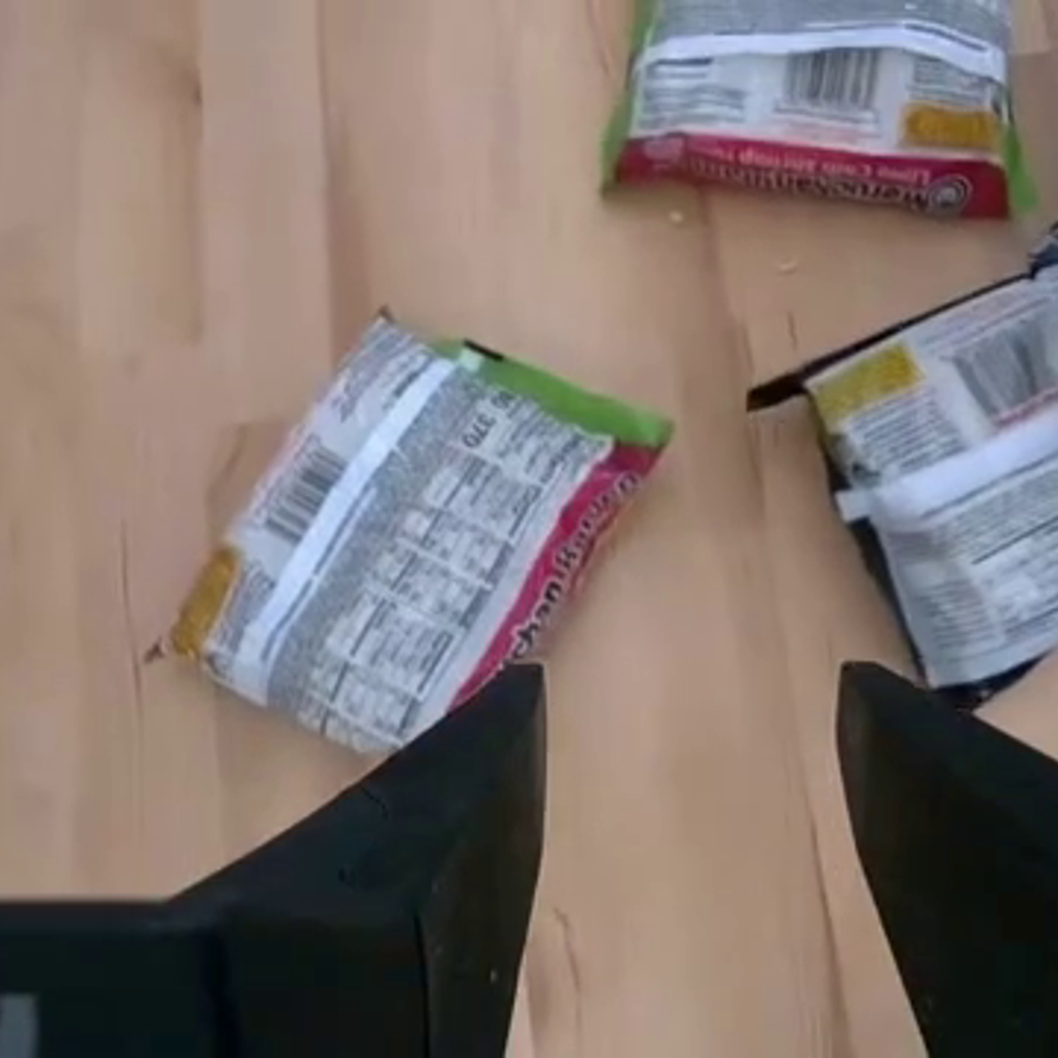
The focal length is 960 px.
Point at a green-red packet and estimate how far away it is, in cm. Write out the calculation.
Position in the image: (415, 530)
Opposite edges: (295, 718), (527, 364)
Span in pixels = sqrt((527 - 295)**2 + (718 - 364)**2) = 423 px
Actual span ~ 12.7 cm
Depth = focal length * actual span / span in pixels = 960 * 12.7 / 423 = 28.8 cm
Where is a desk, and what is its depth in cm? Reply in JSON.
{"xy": [4, 383], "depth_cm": 33.5}
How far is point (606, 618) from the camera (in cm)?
30.7
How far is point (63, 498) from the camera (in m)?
0.324
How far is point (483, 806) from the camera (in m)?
0.072
